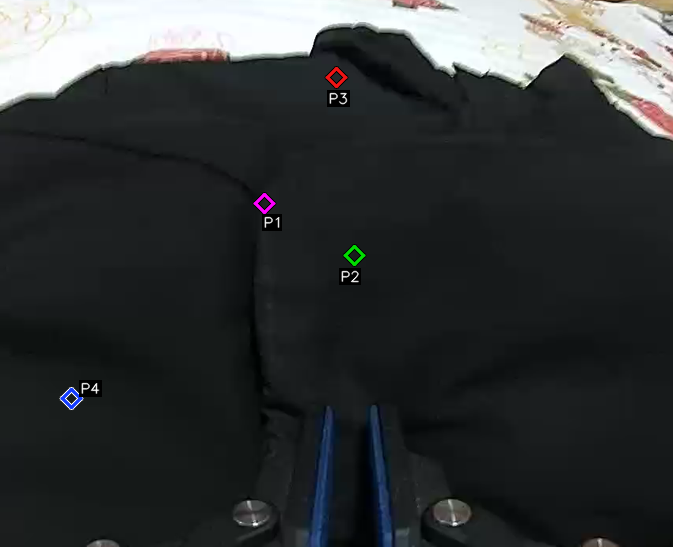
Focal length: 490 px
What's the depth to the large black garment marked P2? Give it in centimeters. 13.6 centimeters.
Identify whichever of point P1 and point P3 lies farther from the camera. Point P3.
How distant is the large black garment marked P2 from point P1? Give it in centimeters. 3.5 centimeters.
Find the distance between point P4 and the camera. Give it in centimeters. 10.1 centimeters.
